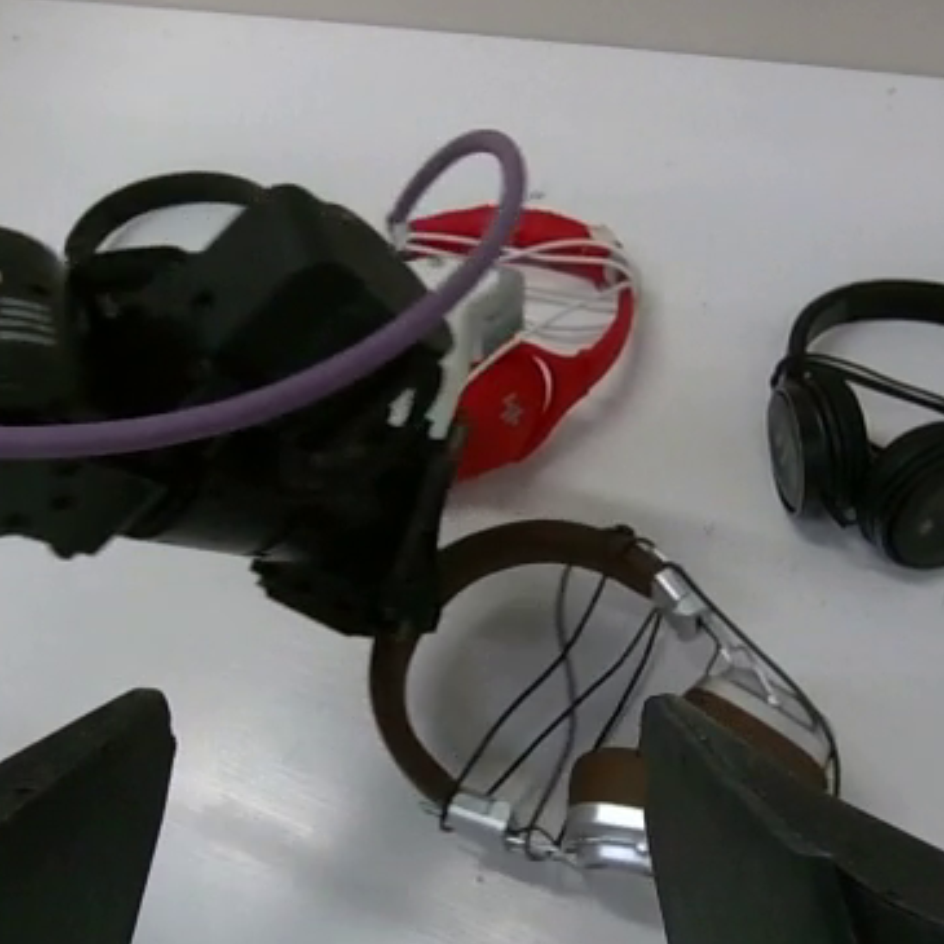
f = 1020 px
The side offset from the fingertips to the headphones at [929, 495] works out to 9 inches right.
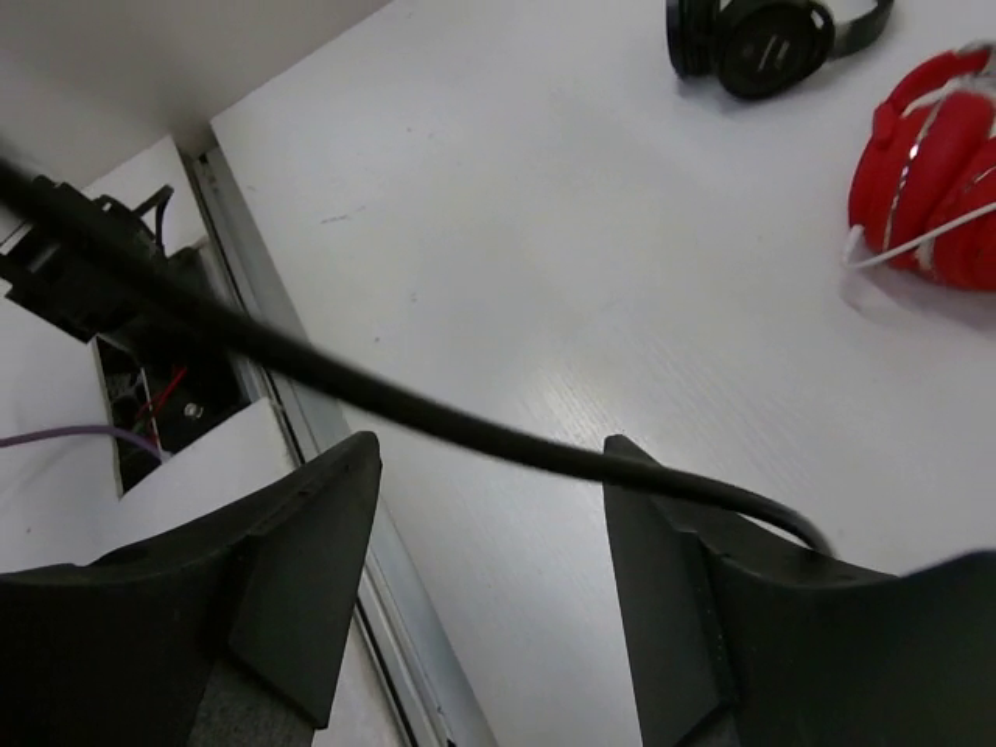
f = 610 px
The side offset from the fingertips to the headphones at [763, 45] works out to 7 inches right.
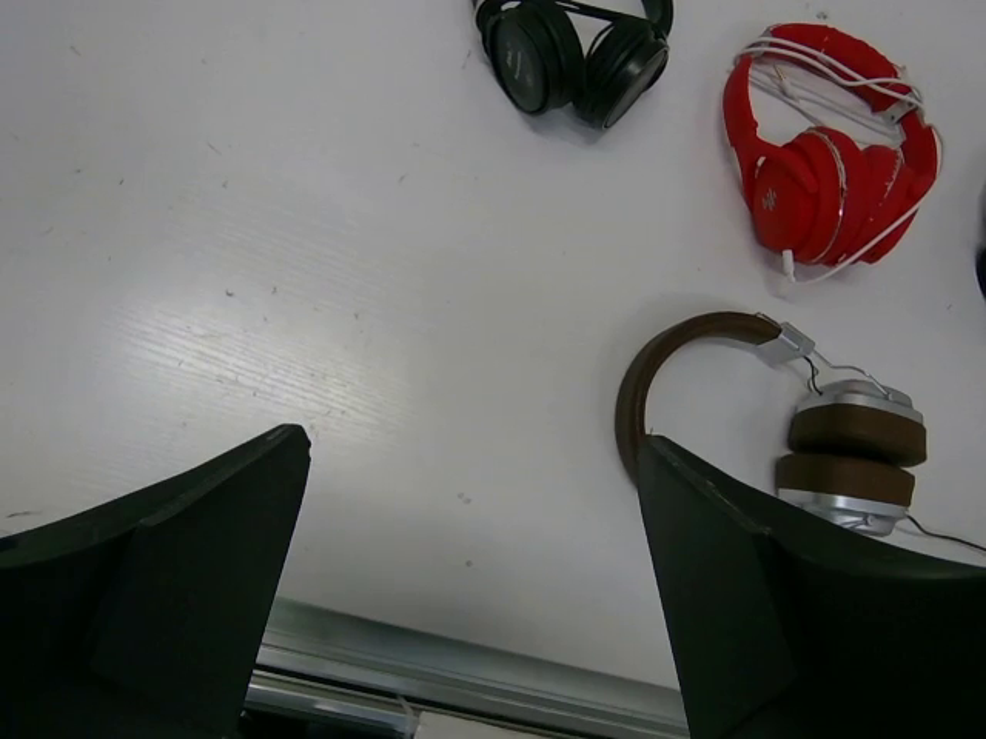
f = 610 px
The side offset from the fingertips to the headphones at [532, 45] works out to 1 inch right.
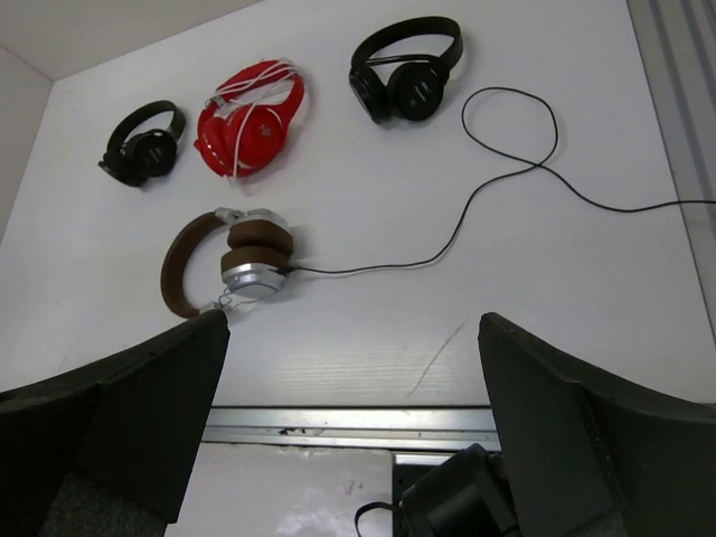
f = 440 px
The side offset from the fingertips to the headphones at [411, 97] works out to 2 inches right.
